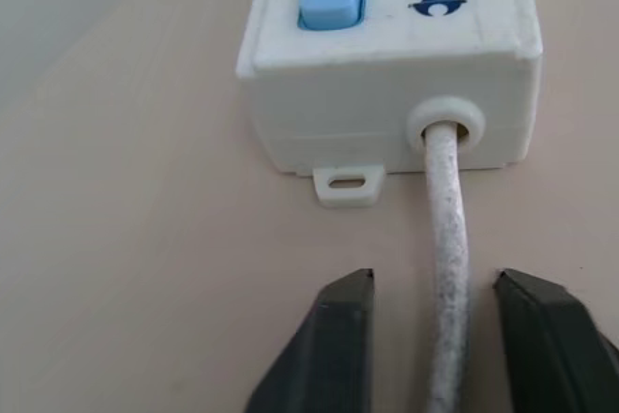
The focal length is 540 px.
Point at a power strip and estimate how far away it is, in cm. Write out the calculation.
Pixel: (393, 26)
Edges: (237, 62), (540, 62)
Apparent size = 540 − 237 = 303 px
True size ≈ 5.7 cm
Distance from the camera = focal length × true size ÷ apparent size = 540 × 5.7 ÷ 303 = 10.2 cm
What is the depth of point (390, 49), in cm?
9.7
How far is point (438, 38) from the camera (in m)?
0.097
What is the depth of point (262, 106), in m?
0.107
